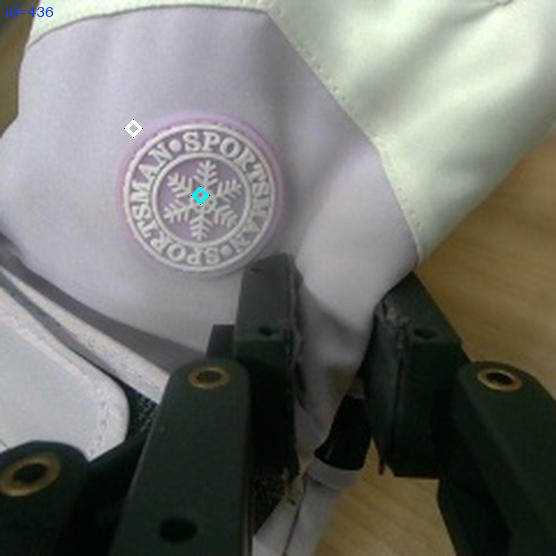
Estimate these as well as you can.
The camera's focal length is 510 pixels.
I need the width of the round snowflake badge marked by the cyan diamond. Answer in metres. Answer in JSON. {"estimate_m": 0.026}
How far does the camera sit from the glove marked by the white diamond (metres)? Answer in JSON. {"estimate_m": 0.079}
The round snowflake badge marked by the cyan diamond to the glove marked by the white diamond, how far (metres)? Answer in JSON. {"estimate_m": 0.015}
